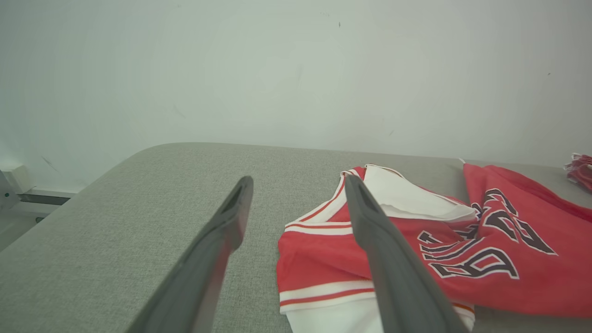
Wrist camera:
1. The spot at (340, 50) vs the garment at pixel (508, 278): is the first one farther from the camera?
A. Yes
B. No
A
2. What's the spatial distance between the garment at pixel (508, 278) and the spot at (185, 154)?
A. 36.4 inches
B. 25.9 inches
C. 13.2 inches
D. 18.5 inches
D
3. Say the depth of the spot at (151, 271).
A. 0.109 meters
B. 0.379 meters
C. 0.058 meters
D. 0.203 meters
D
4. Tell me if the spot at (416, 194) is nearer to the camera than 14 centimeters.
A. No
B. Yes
A
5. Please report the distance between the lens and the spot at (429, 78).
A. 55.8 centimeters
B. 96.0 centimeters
A
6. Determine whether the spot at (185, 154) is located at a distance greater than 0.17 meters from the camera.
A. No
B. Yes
B
